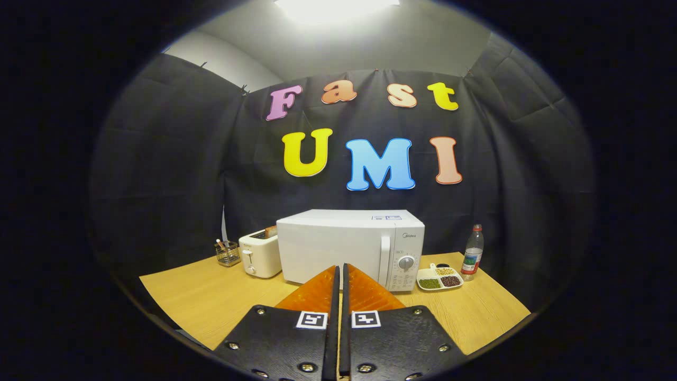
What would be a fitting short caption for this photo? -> Gripper facing a tabletop kitchen setup
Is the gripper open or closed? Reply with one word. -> Closed
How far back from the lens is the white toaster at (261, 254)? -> I'd say 47.2 cm.
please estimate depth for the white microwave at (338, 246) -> 41.6 cm or so.
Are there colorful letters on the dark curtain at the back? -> Yes, colorful letters are displayed on the dark curtain.
